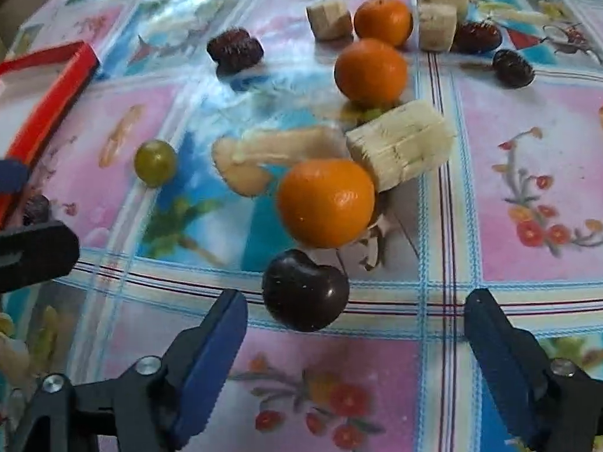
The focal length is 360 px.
Input: Pulling the pale banana chunk toward the side edge of the photo it's closest to: left or right?
Output: Right.
Input: Would moving the gripper leftward in the image take it from the pale banana chunk toward the dark plum?
Output: Yes.
Input: Explaining to a person looking back at the camera: is the dark plum on their left or right relative to the green grape at (155, 162)?
Output: Left.
Input: Pushing the green grape at (155, 162) rightward: does that bring it nearer the image centre?
Output: Yes.
